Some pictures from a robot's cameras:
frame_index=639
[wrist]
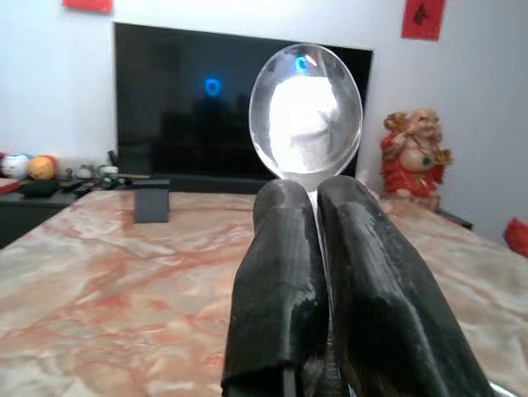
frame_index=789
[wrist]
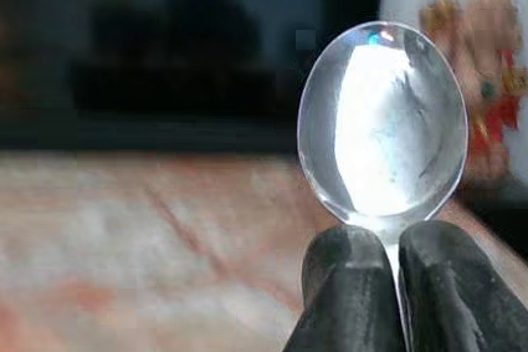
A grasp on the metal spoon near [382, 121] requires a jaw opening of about 4 centimeters.
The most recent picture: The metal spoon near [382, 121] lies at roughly 12 centimeters from the camera.
